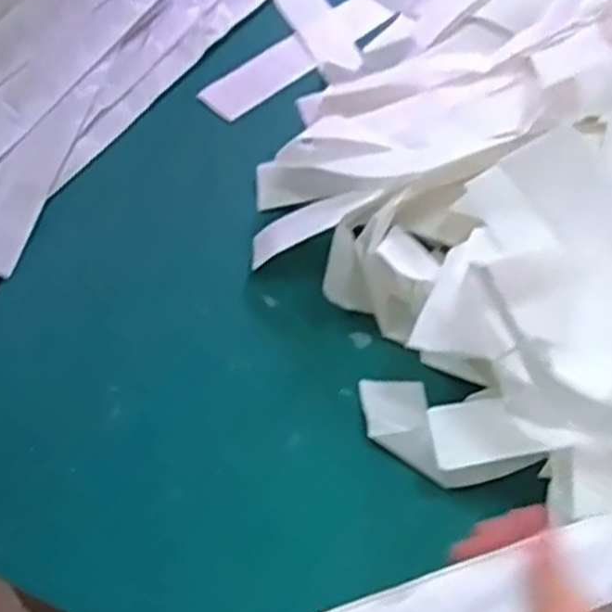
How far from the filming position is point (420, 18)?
78.1 cm

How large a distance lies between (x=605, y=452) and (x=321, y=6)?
0.55 meters

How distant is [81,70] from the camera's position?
26.91 inches

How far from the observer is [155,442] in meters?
0.50

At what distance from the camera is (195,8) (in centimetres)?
77.6

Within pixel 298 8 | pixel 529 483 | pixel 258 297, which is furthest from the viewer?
pixel 298 8

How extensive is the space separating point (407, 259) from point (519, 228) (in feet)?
0.25

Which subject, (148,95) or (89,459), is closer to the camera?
(89,459)

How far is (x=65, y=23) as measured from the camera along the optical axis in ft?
2.31

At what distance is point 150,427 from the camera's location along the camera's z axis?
505 mm

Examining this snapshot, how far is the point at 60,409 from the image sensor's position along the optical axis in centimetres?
50.1

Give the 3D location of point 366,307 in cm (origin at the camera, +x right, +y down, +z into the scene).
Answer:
(4.4, 0.6, 56.8)

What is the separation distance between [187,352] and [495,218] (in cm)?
23.1

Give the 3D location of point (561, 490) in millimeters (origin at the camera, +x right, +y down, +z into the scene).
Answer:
(159, 117, 463)

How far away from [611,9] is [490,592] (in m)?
0.48

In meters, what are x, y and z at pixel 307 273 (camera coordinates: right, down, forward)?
(0.000, -0.020, 0.575)

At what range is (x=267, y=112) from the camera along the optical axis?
715 mm

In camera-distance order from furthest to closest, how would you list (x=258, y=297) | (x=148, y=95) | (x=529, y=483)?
(x=148, y=95) → (x=258, y=297) → (x=529, y=483)

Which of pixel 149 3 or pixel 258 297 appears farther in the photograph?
pixel 149 3

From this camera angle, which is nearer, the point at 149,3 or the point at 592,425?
the point at 592,425

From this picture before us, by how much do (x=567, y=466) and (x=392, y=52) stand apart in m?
0.45

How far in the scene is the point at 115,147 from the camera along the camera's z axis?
668mm

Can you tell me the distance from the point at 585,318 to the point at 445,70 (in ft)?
0.95
